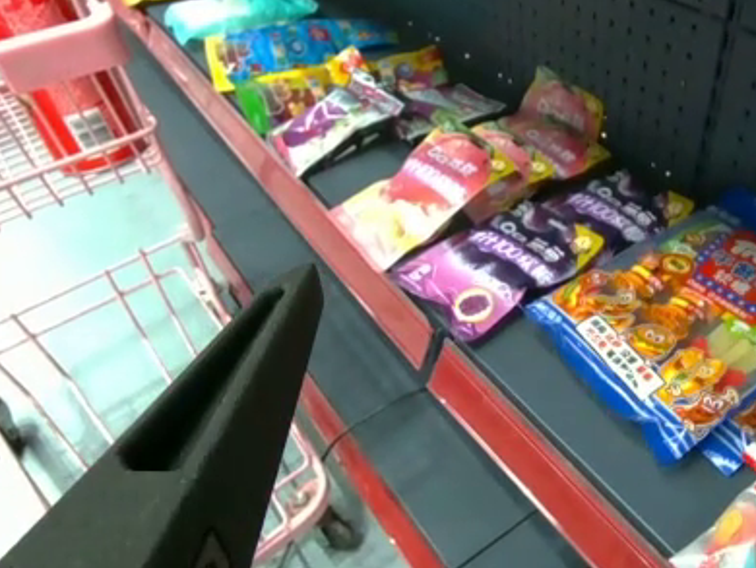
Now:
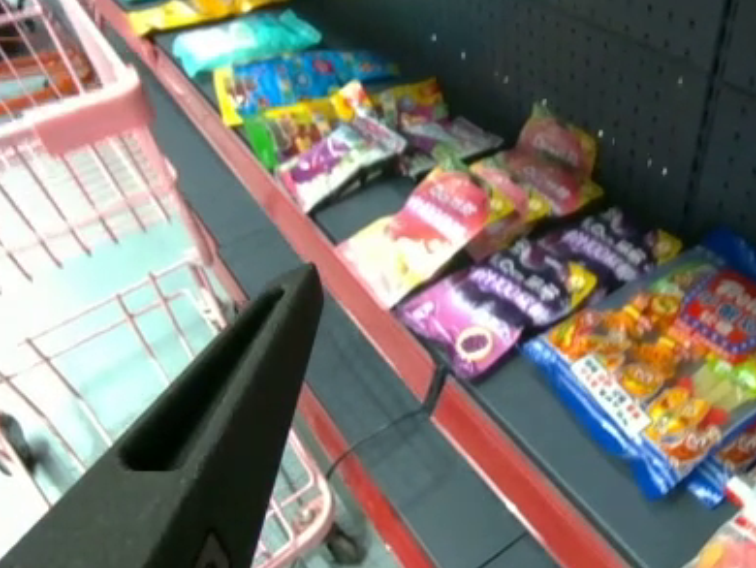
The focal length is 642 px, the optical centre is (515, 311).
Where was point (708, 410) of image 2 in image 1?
[725, 370]
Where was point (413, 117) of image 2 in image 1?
[412, 83]
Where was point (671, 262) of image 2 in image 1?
[682, 223]
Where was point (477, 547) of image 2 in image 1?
[477, 531]
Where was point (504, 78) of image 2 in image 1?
[507, 40]
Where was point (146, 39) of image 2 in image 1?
[137, 10]
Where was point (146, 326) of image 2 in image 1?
[137, 306]
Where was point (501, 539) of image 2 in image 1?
[502, 523]
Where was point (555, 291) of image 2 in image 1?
[560, 253]
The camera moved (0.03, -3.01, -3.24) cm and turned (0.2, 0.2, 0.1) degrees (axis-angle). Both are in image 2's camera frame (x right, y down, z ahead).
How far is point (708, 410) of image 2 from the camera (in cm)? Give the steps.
In image 1: (725, 370)
Lens distortion: small
Without the rotation = (725, 370) rotated by (-0.2, -0.2, -0.1) degrees = (723, 372)
Shift in y = 372 - 410 = -38 px
Pixels from centre = 372 - 311 = 61 px
Depth = (focal length * move down - pixels from centre * move ahead) / shift = (642 * (-3.01) - 61 * (-3.24)) / (-38) = (-1932.42 - (-197.64)) / (-38) = -1734.78 / (-38) = 45.7 cm
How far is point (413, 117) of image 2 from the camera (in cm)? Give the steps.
In image 1: (412, 83)
Lens distortion: small
Without the rotation = (412, 83) rotated by (-0.2, -0.2, -0.1) degrees = (409, 86)
Shift in y = 86 - 117 = -31 px
Pixels from centre = 86 - 311 = -225 px
Depth = (focal length * move down - pixels from centre * move ahead) / shift = (642 * (-3.01) - (-225) * (-3.24)) / (-31) = (-1932.42 - 729) / (-31) = -2661.42 / (-31) = 85.9 cm
